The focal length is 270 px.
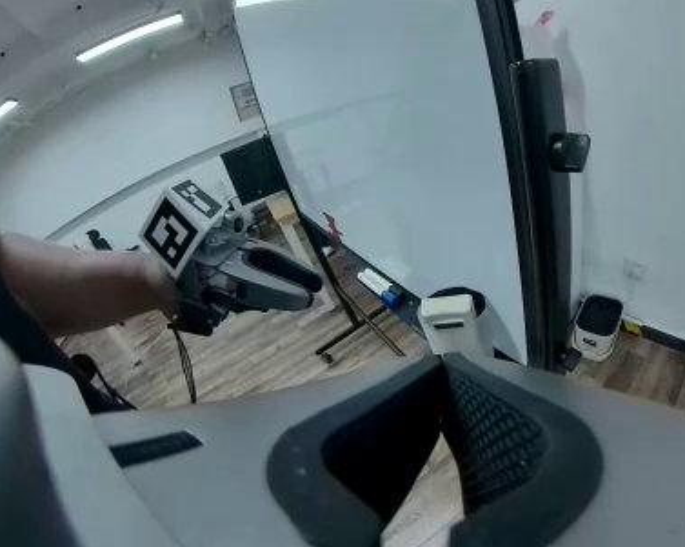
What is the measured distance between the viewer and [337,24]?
26.3 centimetres

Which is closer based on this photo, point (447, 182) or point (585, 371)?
point (447, 182)

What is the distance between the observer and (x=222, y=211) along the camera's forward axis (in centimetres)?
32.2

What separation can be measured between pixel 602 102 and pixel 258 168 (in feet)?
7.992

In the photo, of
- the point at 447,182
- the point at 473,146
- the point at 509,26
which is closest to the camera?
the point at 509,26

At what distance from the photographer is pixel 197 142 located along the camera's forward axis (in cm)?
411.0

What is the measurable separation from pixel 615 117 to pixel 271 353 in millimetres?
2223

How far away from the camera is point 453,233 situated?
27.2 cm

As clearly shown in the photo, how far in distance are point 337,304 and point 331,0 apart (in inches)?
74.07

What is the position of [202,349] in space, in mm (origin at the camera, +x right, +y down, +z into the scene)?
(-1165, 634, 2332)

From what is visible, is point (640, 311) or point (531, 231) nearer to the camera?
point (531, 231)

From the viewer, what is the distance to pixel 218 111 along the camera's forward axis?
4024 mm

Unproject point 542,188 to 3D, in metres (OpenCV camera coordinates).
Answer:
(0.119, -0.050, 0.130)

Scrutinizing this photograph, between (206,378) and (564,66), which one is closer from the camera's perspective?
(564,66)

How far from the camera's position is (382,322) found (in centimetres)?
163.1

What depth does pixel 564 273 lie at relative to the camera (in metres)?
0.164

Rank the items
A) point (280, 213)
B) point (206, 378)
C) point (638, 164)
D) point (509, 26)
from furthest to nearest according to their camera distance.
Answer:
point (206, 378), point (280, 213), point (638, 164), point (509, 26)

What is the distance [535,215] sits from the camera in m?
0.145

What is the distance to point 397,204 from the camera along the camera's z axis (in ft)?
1.175

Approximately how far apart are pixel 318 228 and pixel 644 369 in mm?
1440

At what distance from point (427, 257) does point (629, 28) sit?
37.91 inches

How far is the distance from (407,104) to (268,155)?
2359 mm

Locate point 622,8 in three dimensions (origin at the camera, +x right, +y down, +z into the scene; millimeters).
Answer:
(747, -775, 276)
